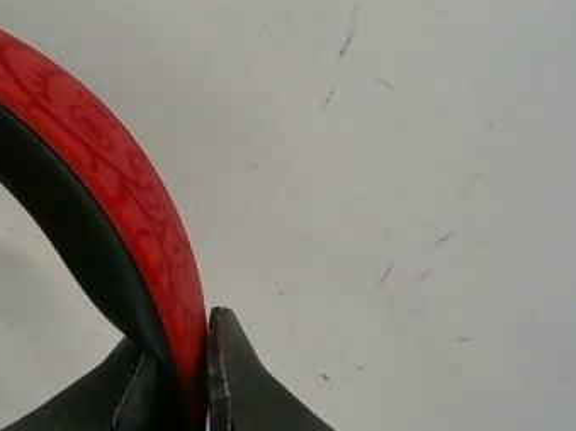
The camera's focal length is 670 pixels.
What depth would a depth sensor at the camera report for the surface at (x=155, y=423)? In mm, please.
108 mm
how far apart the surface at (x=342, y=370) and the surface at (x=155, y=423)
In mm, please.
268 mm
From the camera's point of view, how much farther is the surface at (x=129, y=4) than the surface at (x=145, y=277)? In mm, please.
241 mm
What's the distance to the surface at (x=395, y=347) from the camera position? In mm, please.
381 mm
I'd like the distance from the camera to the surface at (x=391, y=21). In mm, please.
408 mm
How far does the surface at (x=342, y=370) lie from the point of view of this shot? In mm, please.
367 mm
